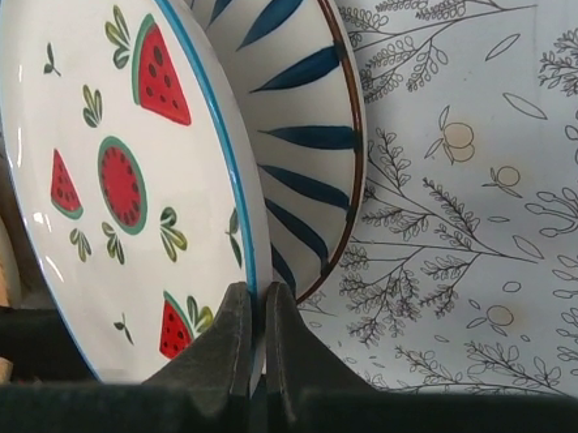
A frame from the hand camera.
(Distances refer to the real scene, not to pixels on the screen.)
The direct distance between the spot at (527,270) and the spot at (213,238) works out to 0.11 m.
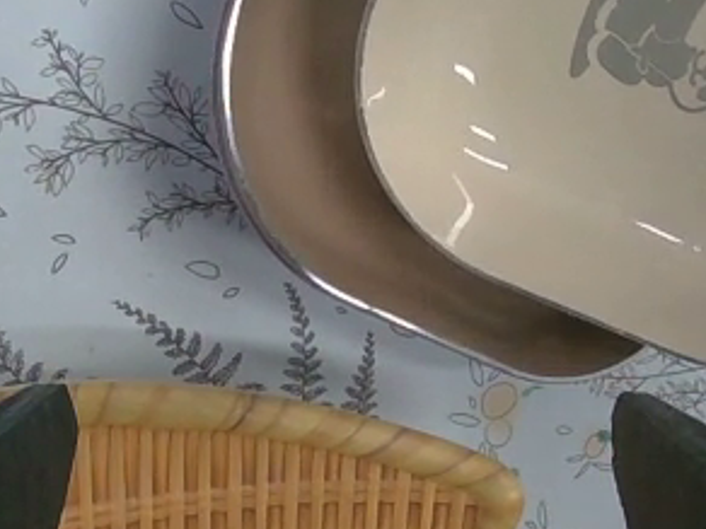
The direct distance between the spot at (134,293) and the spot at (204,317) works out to 0.02 m.
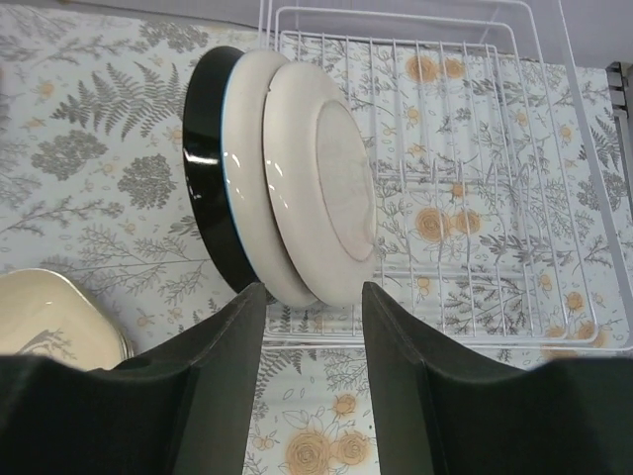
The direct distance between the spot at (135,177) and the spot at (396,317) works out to 0.38 m.
